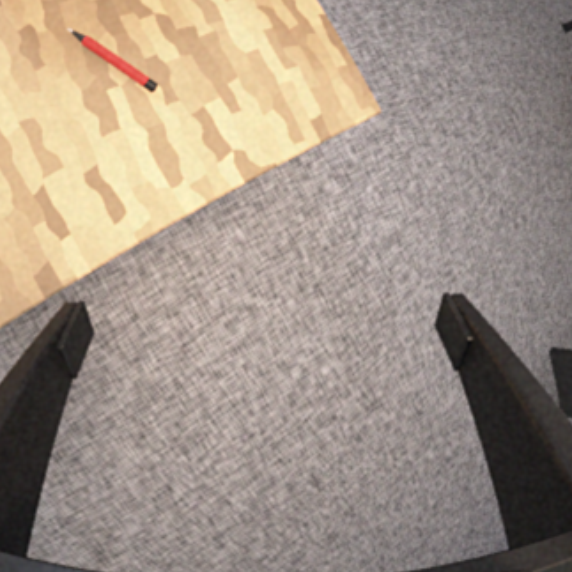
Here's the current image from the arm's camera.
### does the pen fall within 600 mm of gripper tips
yes

### Forward distance along the approach axis, fingertips to the surface at x=224, y=114? [millimeters]
about 288 mm

### Is the surface at x=224, y=114 leftward or rightward of the gripper?
left

